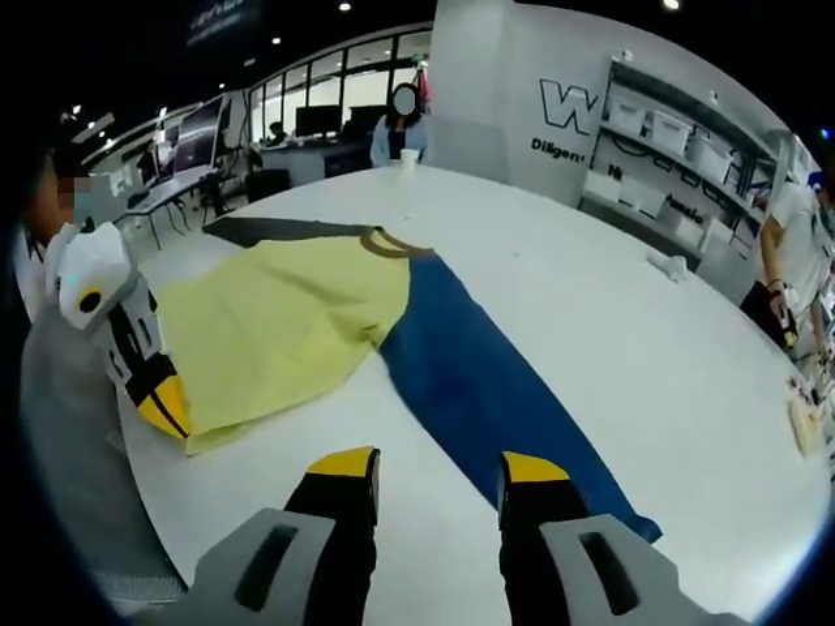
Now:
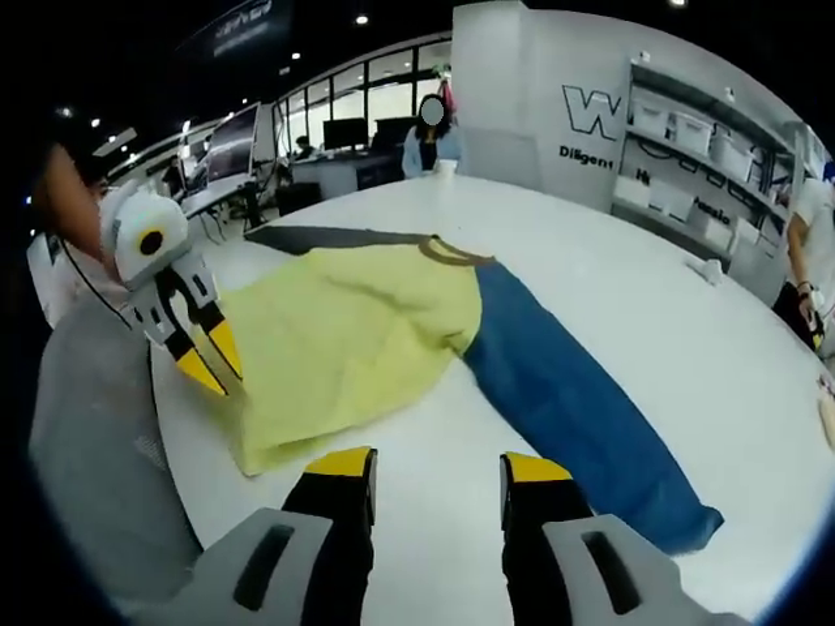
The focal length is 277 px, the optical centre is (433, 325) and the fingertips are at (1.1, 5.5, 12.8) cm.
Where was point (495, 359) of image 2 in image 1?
[410, 352]
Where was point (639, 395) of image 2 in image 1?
[567, 397]
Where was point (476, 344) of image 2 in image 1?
[392, 337]
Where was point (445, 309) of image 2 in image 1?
[370, 302]
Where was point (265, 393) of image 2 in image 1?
[199, 380]
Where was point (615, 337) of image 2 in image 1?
[550, 333]
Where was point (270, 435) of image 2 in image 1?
[203, 421]
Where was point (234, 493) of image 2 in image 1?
[177, 472]
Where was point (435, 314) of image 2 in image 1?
[359, 307]
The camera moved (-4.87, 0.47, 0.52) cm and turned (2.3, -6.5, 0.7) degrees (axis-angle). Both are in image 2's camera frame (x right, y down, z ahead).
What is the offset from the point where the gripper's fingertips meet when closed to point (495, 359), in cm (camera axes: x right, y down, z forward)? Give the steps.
Same point in image 1: (410, 352)
Lens distortion: small
Corrected for the turn = (410, 352) rotated by (-2.3, 6.5, -0.7) degrees = (442, 363)
Shift in x = 442 - 495 = -53 px
Pixels from centre = 442 - 433 = 9 px
Depth = (focal length * move right - pixels from centre * move ahead) / shift = (277 * (-4.87) - 9 * 0.52) / (-53) = (-1348.99 - 4.68) / (-53) = -1353.67 / (-53) = 25.5 cm
Right of the camera = (x - centre x) * depth / focal length = (495 - 433) * 25.5 / 277 = 5.7 cm
Down from the camera = (y - centre y) * depth / focal length = (359 - 325) * 25.5 / 277 = 3.1 cm
From the fingertips = (right, down, depth) - fingertips = (5.7, 3.1, 25.5) - (1.1, 5.5, 12.8) = (4.6, -2.4, 12.7) cm
Between the fingers? no
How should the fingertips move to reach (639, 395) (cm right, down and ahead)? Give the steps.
Same point in image 1: (567, 397)
Lens distortion: too large to triangulate
Depth by eye ~ 21.8 cm
Right of the camera ~ 21.1 cm
Down from the camera ~ 7.2 cm
From the fingertips = (right, down, depth) - fingertips = (21.1, 7.2, 21.8) - (1.1, 5.5, 12.8) = (20.0, 1.7, 9.0) cm
Between the fingers? no
